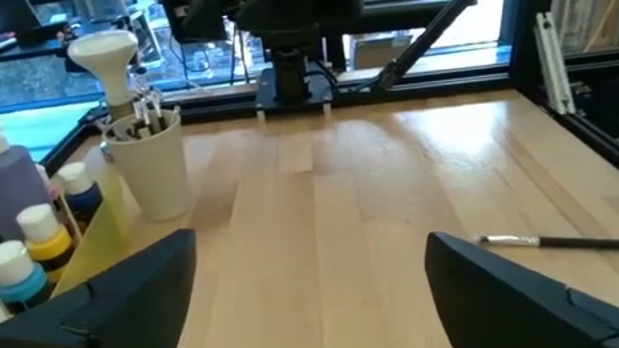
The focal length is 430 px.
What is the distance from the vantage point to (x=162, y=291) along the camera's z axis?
0.264 feet

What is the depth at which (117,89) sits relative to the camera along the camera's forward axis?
594 mm

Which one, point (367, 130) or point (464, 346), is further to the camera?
point (367, 130)

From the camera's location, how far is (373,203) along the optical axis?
0.474 meters

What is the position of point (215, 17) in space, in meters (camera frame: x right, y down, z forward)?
(-0.083, -0.138, 0.373)

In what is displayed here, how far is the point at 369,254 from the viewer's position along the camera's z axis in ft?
1.337

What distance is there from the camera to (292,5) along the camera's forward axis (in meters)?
0.352

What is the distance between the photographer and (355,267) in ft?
1.291

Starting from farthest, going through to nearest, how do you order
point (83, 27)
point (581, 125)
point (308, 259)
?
point (83, 27), point (581, 125), point (308, 259)

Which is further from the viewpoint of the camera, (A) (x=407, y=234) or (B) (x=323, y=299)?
(A) (x=407, y=234)

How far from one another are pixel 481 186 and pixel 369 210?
0.126 metres

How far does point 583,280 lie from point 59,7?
12.185 ft

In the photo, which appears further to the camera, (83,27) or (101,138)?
(83,27)

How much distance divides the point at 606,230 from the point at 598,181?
8.6 centimetres

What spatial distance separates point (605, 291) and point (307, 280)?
9.12 inches

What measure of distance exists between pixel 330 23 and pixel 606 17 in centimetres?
362.9

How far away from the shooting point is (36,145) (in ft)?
9.076

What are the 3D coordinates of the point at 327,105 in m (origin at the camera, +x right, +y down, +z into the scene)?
(0.027, -0.109, 0.693)

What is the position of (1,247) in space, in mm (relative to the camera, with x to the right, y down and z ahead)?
(-224, 54, 291)

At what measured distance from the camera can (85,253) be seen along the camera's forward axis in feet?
1.155

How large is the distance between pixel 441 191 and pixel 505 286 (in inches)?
16.47

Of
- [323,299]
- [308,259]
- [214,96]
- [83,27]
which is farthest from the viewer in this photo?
[83,27]

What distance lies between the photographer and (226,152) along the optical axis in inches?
24.24
